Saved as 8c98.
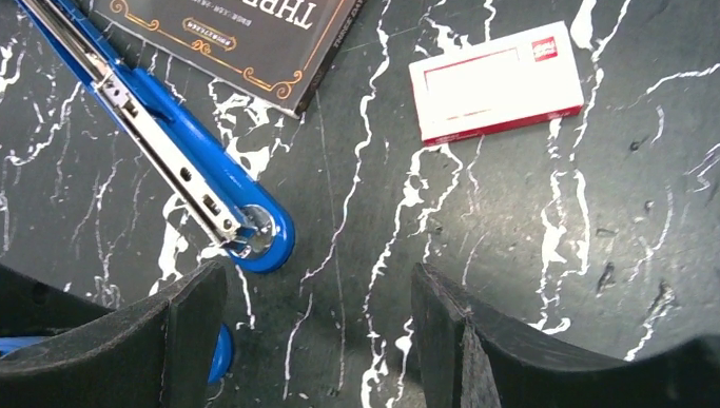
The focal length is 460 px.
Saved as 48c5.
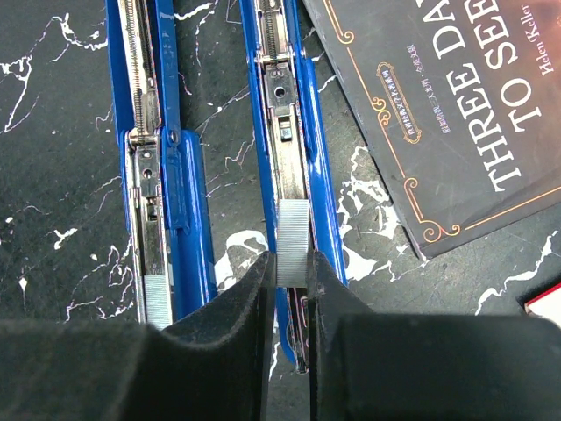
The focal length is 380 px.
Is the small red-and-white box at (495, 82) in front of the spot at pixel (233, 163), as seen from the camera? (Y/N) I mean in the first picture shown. Y.
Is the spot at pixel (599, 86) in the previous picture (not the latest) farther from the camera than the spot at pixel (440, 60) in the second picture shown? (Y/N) Y.
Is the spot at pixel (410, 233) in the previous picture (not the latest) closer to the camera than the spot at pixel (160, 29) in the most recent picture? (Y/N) N.
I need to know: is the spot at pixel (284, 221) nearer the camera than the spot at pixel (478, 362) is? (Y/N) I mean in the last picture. N.
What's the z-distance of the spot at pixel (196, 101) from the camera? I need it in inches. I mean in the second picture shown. 8
